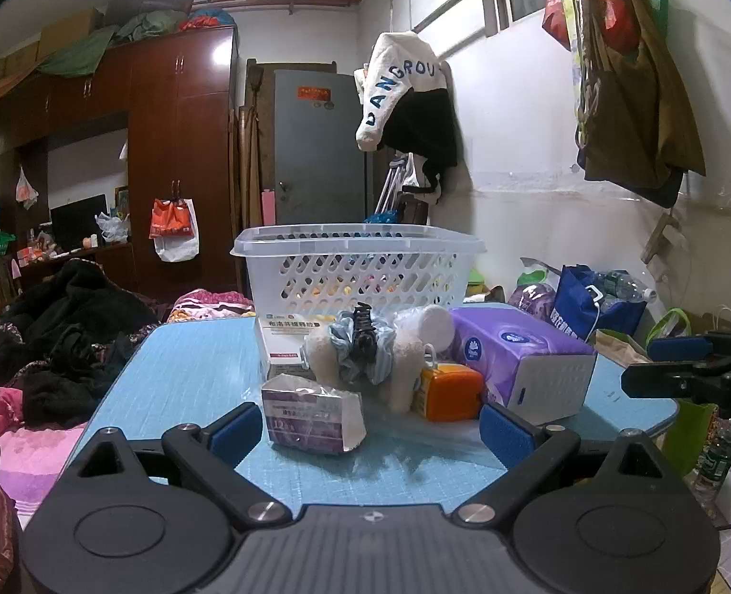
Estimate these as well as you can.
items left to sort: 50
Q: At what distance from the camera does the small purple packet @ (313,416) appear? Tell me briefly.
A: That's 23.0 cm.
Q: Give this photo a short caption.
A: Cluttered table in a lived-in room
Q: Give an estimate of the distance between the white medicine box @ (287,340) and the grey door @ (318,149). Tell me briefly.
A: That's roughly 266.0 cm.
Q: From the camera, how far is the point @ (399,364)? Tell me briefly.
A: 25.3 cm from the camera.
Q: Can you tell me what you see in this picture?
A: I see a cluttered room with a blue-topped table in front of my gripper, holding a white slotted basket, boxes, a purple package and other small items.
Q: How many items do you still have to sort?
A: 50 items
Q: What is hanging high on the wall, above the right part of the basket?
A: It is a black and white piece of clothing with large lettering on it.
